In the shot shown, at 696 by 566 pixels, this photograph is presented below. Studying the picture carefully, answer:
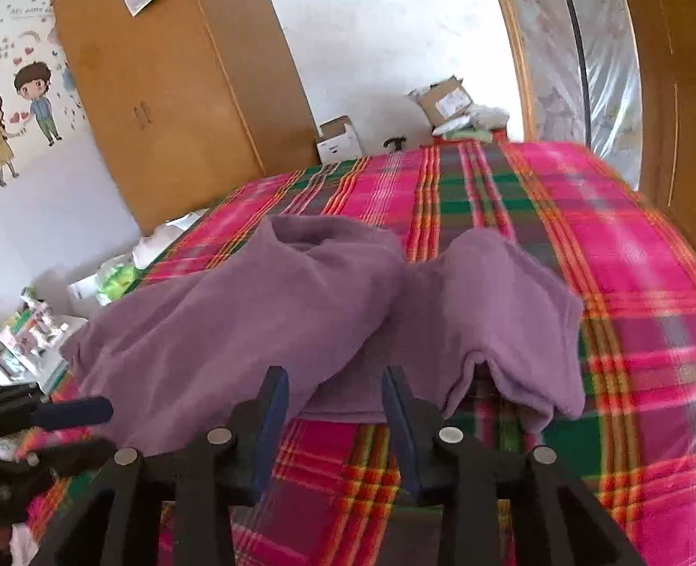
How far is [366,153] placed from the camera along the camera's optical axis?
1452 millimetres

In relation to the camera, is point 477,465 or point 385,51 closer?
point 477,465

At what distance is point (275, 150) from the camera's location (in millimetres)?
1093

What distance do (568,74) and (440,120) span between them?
34.73 inches

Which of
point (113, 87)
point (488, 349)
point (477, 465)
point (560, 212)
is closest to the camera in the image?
point (477, 465)

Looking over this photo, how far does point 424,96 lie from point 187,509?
1.396 metres

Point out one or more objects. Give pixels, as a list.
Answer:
- bed (653, 341)
- garment (287, 320)

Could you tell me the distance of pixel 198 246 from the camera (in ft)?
1.570

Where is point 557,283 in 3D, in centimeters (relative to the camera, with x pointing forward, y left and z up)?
(17.5, -13.6, 0.0)

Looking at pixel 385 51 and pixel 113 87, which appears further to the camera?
pixel 385 51

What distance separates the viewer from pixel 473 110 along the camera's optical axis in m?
1.028

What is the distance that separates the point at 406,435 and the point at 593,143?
1970mm

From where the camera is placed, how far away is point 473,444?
2.77 inches

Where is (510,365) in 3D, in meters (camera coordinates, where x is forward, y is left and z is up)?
(0.127, -0.073, -0.036)

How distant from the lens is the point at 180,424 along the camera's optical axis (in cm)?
16.5

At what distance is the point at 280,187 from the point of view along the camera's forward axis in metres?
0.598

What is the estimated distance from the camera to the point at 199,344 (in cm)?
20.7

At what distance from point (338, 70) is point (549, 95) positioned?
1.081 meters
